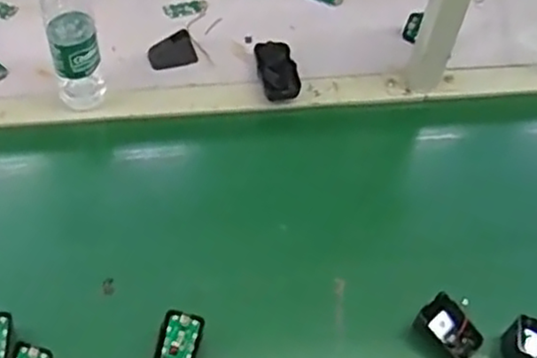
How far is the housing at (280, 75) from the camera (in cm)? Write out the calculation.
Opposite edges: (270, 41), (285, 100)
True span ~ 8.5 cm
Span in pixels = sqrt((285 - 270)**2 + (100 - 41)**2) = 61 px
Focal length ~ 670 px
Depth = focal length * true span / span in pixels = 670 * 8.5 / 61 = 93.4 cm
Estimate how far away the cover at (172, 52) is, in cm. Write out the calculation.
Opposite edges: (148, 60), (192, 44)
True span ~ 6.8 cm
Span in pixels = sqrt((192 - 148)**2 + (60 - 44)**2) = 47 px
Depth = focal length * true span / span in pixels = 670 * 6.8 / 47 = 96.9 cm
